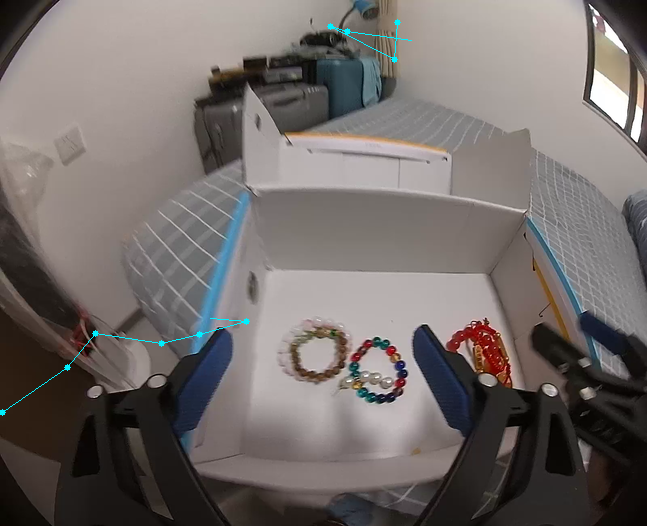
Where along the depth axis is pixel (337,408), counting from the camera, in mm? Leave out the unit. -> 207
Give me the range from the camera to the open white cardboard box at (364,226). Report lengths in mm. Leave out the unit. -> 260
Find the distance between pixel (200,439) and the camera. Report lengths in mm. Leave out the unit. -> 108
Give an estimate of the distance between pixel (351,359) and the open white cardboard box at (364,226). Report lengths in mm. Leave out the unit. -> 138
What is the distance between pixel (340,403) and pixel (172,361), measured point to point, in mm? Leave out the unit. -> 808
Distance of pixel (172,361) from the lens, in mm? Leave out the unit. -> 744
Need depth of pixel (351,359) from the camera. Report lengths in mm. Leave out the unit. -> 235
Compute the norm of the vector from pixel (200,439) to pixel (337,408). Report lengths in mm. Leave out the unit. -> 136
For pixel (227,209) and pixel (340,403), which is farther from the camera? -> pixel (227,209)
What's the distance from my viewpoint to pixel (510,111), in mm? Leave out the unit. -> 732
